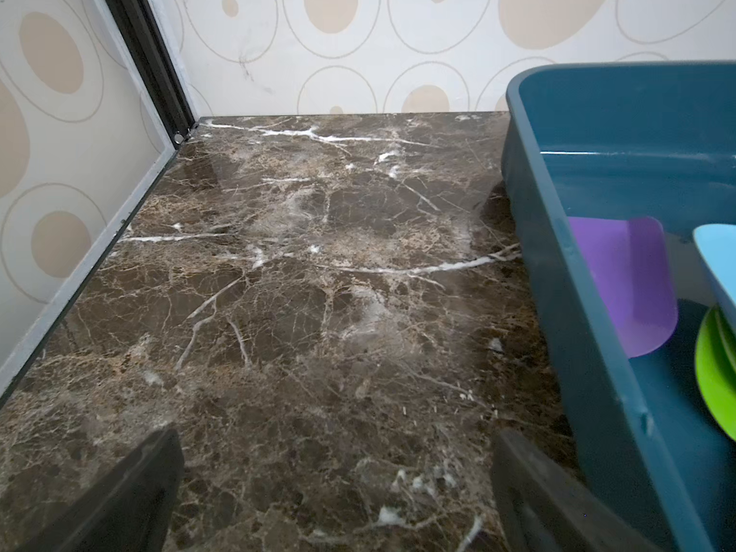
what's the in-plane offset to the storage box at pixel <586, 335> from the tool tip's line
Give it in cm. A rough figure will do.
Right 9 centimetres, up 1 centimetre

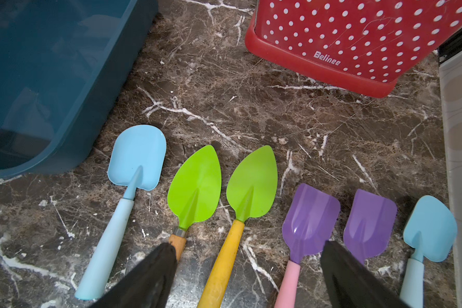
what's the in-plane offset to the yellow handle at pixel <225, 264> from the tool tip's line
Give it in cm. A rough figure will do.
Left 3 centimetres, down 13 centimetres

